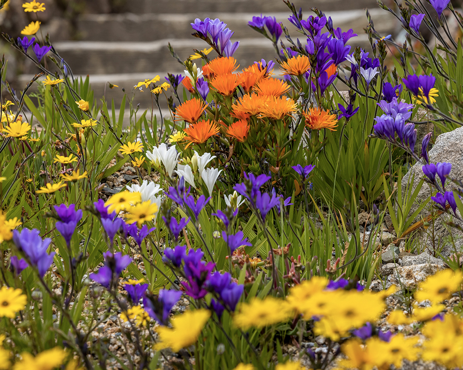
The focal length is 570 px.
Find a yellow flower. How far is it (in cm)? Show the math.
Location: (182, 330)
Edges: (154, 348), (210, 311)
Span in pixels = sqrt((210 - 154)**2 + (348 - 311)**2) = 67 px
Real span ~ 6.3 cm
Depth = focal length * real span / span in pixels = 570 * 6.3 / 67 = 53.6 cm
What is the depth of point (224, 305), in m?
0.578
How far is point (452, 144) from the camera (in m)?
0.930
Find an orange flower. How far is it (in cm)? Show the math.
Location: (278, 107)
Edges: (261, 111), (296, 104)
Span in pixels = sqrt((296 - 261)**2 + (111 - 104)**2) = 36 px
Real span ~ 5.3 cm
Depth = focal length * real span / span in pixels = 570 * 5.3 / 36 = 83.9 cm
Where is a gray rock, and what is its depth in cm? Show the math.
Location: (421, 260)
Edges: (402, 259), (445, 262)
Span in pixels = sqrt((445 - 402)**2 + (262 - 259)**2) = 43 px
Real span ~ 6.3 cm
Depth = focal length * real span / span in pixels = 570 * 6.3 / 43 = 83.5 cm
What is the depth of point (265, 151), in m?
0.882
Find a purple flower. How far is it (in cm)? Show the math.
Location: (34, 248)
Edges: (16, 230), (48, 267)
Span in pixels = sqrt((48 - 16)**2 + (267 - 230)**2) = 49 px
Real span ~ 5.2 cm
Depth = focal length * real span / span in pixels = 570 * 5.2 / 49 = 60.5 cm
